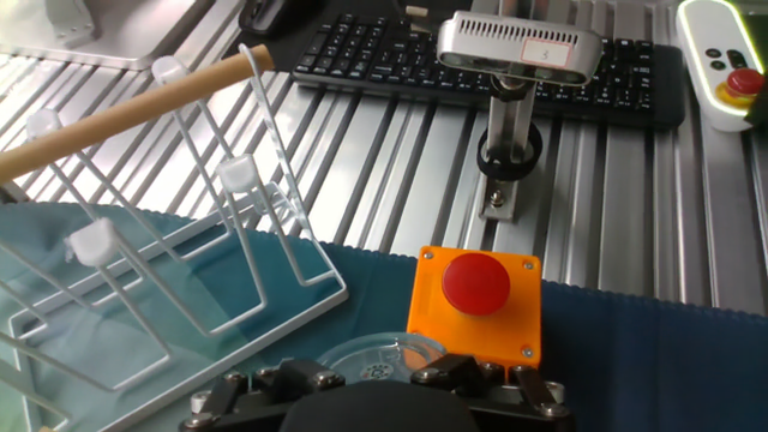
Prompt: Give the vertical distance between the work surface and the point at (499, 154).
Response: Its height is 4 cm.

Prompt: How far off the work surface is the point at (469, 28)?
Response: It's 19 cm up.

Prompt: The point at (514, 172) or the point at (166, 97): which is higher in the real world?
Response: The point at (166, 97) is higher.

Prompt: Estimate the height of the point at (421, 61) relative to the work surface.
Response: It's 2 cm up.

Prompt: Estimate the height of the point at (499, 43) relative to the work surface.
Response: It's 18 cm up.

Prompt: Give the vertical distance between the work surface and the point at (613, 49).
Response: Its height is 2 cm.

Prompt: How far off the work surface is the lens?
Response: The camera is at 36 cm.

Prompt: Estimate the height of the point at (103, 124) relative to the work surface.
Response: It's 18 cm up.

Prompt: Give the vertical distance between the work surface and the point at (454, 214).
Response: Its height is 0 cm.

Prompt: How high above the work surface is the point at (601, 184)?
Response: It's 0 cm up.

